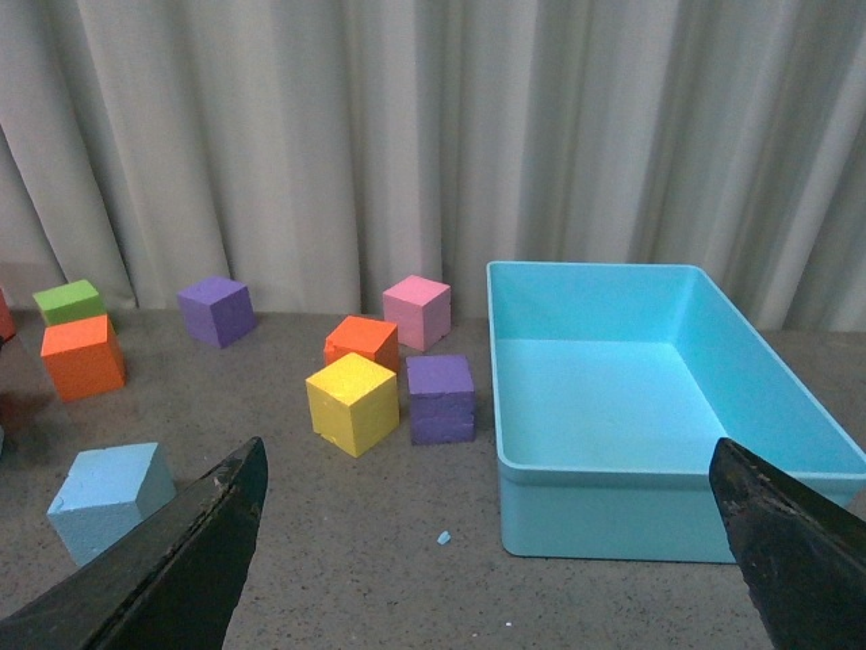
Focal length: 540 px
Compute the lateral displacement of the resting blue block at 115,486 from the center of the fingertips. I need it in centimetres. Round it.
Left: 23 cm.
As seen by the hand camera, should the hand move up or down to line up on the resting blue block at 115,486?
Down.
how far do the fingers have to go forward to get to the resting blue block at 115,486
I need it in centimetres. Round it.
Around 19 cm.
